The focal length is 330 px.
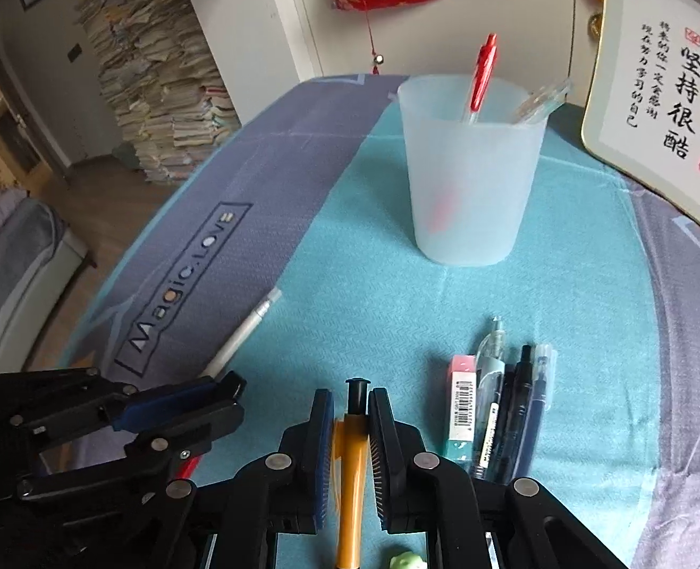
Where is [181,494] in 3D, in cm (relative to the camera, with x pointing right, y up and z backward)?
(-4.1, -5.0, -5.9)

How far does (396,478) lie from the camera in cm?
7.0

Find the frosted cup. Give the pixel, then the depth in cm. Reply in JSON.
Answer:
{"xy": [472, 173], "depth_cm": 13.5}

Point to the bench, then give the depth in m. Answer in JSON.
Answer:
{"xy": [353, 279], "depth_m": 0.199}

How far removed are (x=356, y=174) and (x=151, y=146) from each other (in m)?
1.426

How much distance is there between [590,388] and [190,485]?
181 millimetres

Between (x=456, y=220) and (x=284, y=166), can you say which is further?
(x=284, y=166)

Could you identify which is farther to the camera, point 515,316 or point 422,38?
point 422,38

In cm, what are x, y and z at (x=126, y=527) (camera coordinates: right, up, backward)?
(-4.9, -5.1, -4.3)

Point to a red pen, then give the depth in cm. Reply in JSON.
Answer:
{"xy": [482, 74], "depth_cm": 13.9}

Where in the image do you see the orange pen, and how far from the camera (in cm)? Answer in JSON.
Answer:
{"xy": [349, 486], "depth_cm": 10.6}

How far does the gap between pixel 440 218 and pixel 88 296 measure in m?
1.482

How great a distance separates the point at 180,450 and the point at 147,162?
66.31 inches

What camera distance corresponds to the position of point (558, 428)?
12.5 centimetres

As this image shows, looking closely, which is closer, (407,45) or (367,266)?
(367,266)

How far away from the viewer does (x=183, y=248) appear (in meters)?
0.249

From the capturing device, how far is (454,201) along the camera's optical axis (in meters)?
0.153

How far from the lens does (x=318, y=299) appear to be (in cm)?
19.5

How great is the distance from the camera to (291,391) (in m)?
0.163

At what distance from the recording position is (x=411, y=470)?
0.238 ft

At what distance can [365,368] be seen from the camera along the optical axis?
16.4cm
